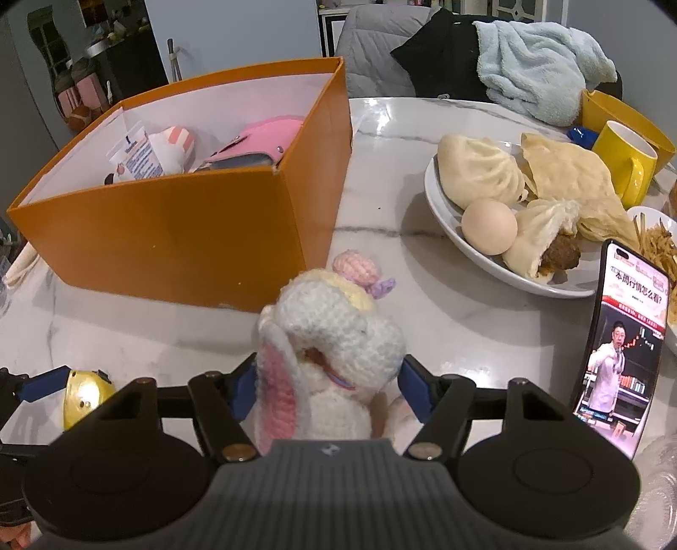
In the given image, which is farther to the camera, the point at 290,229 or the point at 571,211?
the point at 571,211

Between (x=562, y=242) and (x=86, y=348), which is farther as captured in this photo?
(x=86, y=348)

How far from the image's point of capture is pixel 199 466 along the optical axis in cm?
5.0

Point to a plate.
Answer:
(449, 228)

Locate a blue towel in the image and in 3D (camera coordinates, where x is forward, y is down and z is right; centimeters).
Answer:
(538,67), at (35.5, -36.9, 34.6)

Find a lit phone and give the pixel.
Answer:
[622, 356]

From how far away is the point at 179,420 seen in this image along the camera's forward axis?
0.17 metres

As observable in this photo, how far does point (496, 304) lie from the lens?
0.21 meters

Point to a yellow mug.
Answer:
(626,165)

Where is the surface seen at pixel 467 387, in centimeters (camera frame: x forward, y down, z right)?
(8.7, 3.1, 4.1)

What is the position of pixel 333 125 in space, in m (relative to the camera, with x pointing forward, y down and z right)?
(0.214, -0.119, 0.000)

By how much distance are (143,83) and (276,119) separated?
121.08 inches

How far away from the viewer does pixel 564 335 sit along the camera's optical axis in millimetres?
186

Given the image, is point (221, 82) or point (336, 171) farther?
point (221, 82)

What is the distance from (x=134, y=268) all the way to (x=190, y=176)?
11.3 cm

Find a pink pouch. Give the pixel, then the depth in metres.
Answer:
(262, 141), 0.258 metres

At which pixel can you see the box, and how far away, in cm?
(169, 228), 15.7 cm

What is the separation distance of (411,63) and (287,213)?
2.339 ft

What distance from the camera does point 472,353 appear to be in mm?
189

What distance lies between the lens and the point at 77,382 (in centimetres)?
17.0

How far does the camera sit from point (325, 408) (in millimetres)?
116

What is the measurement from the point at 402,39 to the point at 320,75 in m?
0.56

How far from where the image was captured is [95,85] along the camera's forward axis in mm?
1630
